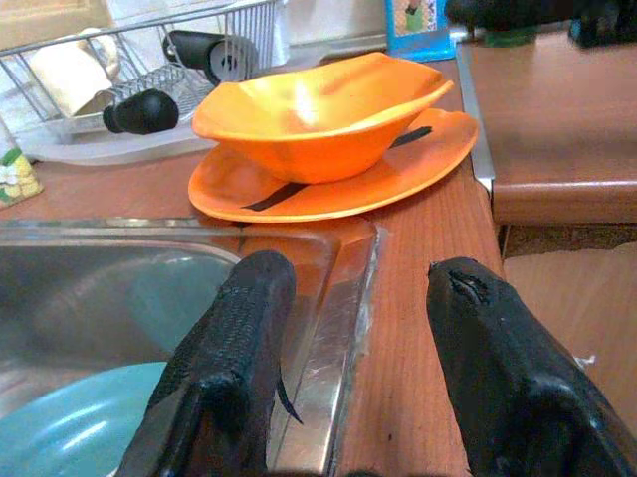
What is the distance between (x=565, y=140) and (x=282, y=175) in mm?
224

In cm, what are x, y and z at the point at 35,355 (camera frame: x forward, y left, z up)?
(36.8, 26.4, -10.3)

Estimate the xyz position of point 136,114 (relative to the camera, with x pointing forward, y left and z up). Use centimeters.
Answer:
(39.8, 18.5, 12.9)

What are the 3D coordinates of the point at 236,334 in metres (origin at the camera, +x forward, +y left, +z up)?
(0.066, 0.014, -0.015)

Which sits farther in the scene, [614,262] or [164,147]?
[164,147]

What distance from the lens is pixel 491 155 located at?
305 mm

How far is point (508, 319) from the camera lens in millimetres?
69

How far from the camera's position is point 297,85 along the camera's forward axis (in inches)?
14.45

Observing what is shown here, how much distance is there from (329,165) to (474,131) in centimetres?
11.5

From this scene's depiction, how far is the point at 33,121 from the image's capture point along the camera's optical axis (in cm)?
49.9

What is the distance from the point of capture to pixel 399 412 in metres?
0.152

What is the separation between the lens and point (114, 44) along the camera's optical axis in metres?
0.475

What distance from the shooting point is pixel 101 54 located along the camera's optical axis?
0.469 metres

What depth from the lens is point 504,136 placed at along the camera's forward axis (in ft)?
1.078

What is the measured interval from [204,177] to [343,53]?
0.467 meters

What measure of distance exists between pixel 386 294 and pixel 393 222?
63 millimetres

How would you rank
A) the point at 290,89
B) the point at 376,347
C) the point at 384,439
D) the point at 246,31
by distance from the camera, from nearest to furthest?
the point at 384,439, the point at 376,347, the point at 290,89, the point at 246,31

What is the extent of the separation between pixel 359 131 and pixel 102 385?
0.279m

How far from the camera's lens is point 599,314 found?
1.202 feet

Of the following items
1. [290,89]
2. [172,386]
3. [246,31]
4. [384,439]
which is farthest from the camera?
[246,31]

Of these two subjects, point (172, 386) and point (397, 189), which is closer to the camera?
point (172, 386)

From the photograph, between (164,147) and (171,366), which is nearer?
(171,366)

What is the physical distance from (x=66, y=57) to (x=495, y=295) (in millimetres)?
540
